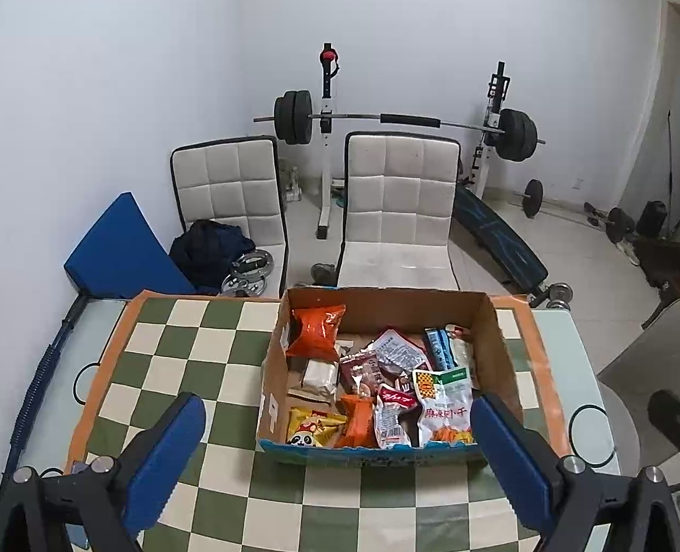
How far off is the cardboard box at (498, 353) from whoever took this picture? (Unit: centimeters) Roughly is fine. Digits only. 44
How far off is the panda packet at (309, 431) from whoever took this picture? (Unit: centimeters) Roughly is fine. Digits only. 40
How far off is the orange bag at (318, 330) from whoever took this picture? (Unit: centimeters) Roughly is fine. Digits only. 49
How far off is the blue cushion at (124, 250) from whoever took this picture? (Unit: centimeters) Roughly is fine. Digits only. 75
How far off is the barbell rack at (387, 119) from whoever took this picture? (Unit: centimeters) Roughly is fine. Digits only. 165
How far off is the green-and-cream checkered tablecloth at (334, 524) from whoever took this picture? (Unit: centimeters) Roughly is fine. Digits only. 35
